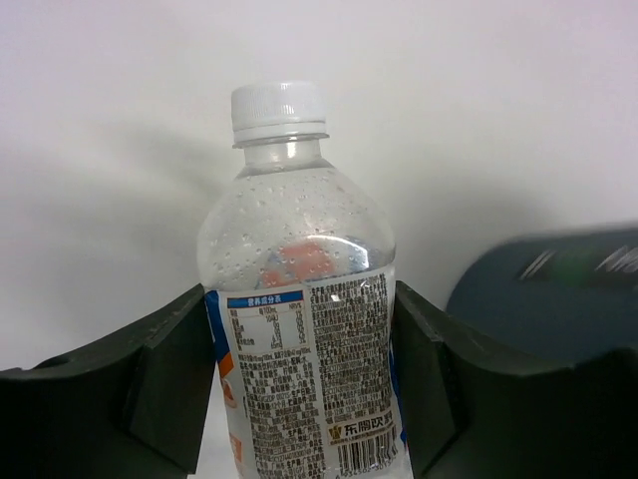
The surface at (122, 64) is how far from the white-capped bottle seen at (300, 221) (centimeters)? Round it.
Somewhere around 18 centimeters.
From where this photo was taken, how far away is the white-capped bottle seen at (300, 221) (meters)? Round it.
Roughly 0.12 meters from the viewpoint.
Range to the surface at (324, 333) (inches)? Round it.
Its depth is about 5 inches.
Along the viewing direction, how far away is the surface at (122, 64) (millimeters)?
Its depth is about 223 millimeters.
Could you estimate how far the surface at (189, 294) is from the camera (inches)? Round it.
It's roughly 5 inches from the lens.
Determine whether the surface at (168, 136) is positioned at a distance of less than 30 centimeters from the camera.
yes
